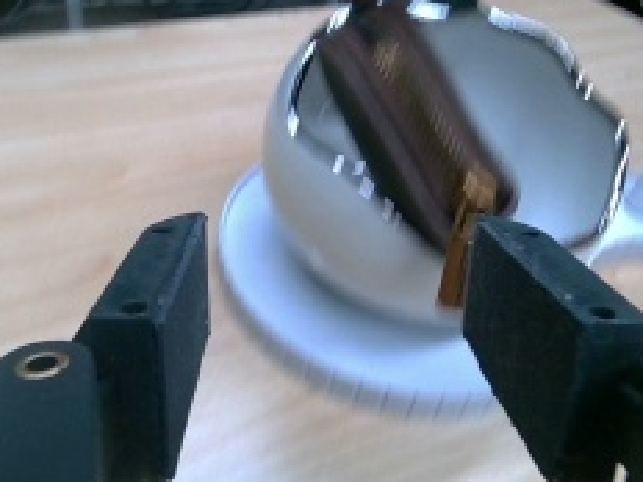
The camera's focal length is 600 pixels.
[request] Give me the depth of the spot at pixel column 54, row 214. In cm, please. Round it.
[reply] Close to 28 centimetres.
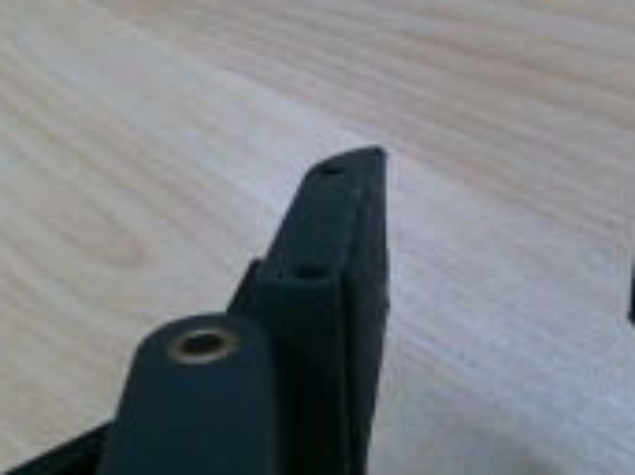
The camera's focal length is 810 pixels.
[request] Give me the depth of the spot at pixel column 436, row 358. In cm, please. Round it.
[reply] Close to 14 centimetres.
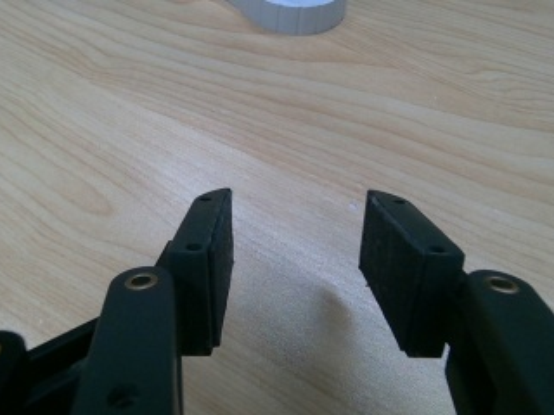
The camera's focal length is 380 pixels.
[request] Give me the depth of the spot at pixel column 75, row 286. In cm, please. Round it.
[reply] Close to 12 centimetres.
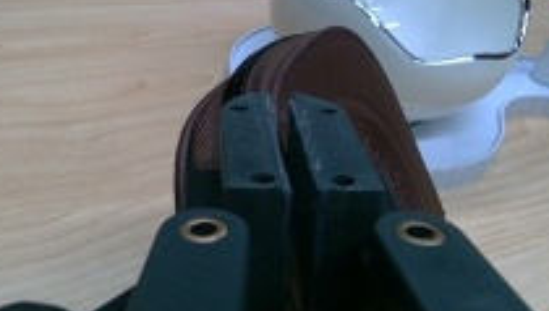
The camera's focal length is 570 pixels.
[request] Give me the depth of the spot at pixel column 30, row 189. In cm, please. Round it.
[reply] Close to 24 centimetres.
